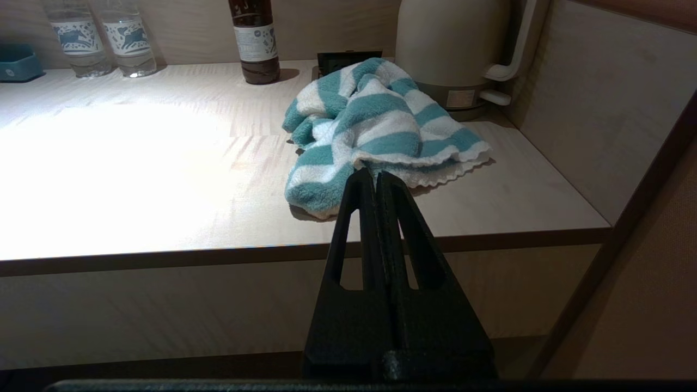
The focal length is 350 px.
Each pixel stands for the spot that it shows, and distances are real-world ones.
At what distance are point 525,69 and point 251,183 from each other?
0.33 meters

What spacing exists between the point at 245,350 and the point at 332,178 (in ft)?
0.71

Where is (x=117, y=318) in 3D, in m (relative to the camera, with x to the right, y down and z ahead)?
(-0.221, 0.115, 0.331)

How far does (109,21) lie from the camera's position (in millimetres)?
585

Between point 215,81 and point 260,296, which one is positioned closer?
point 260,296

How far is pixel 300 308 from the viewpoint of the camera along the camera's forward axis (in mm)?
342

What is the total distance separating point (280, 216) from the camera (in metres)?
0.32

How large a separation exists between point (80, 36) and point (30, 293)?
51.0 centimetres

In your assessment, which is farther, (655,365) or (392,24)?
(392,24)

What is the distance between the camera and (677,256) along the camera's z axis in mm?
268

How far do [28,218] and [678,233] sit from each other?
21.93 inches

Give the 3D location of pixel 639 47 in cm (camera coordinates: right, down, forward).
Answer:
(22.3, -11.6, 26.5)

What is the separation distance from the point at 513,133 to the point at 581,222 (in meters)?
0.16

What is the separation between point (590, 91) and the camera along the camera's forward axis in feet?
1.04

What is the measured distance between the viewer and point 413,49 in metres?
0.44

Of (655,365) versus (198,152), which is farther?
(198,152)

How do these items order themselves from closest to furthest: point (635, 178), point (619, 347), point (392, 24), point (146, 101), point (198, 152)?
1. point (635, 178)
2. point (619, 347)
3. point (198, 152)
4. point (146, 101)
5. point (392, 24)

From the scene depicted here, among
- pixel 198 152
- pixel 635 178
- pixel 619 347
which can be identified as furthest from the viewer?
pixel 198 152

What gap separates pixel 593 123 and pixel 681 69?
84 millimetres

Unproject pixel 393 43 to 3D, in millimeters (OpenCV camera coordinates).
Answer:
(88, -303, 684)

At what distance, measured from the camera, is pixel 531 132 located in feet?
1.35

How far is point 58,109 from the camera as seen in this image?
20.72 inches

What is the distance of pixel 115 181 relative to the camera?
0.37 m
